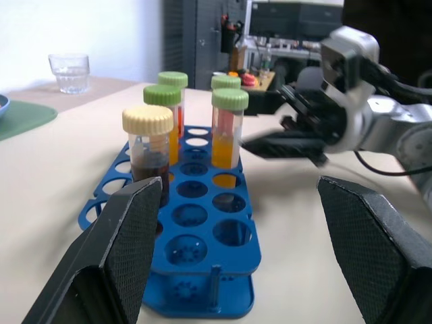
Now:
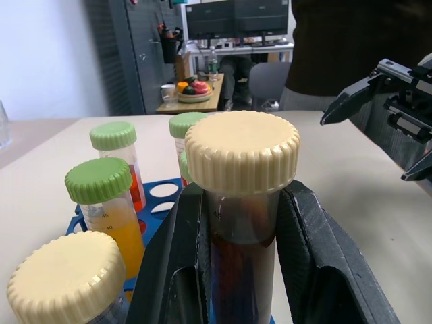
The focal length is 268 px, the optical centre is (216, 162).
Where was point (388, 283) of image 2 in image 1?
hidden
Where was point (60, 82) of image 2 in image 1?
[129, 52]
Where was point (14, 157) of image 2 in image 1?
[89, 100]
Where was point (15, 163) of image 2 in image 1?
[89, 103]
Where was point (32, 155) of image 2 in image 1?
[102, 101]
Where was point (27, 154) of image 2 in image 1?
[98, 99]
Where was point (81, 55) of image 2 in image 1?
[150, 32]
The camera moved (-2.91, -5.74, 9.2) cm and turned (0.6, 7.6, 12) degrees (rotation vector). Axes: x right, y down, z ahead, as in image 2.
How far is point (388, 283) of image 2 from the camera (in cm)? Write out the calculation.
In image 1: hidden, so can't triangulate
Depth by eye ≈ 21.1 cm
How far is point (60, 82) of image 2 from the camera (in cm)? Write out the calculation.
In image 1: (129, 52)
Lens distortion: small
With the camera's turn undone = (129, 52) rotated by (-0.6, -7.6, -12) degrees = (66, 74)
Shift in y = 74 - 82 = -8 px, too small to triangulate
Depth by eye ≈ 88.7 cm
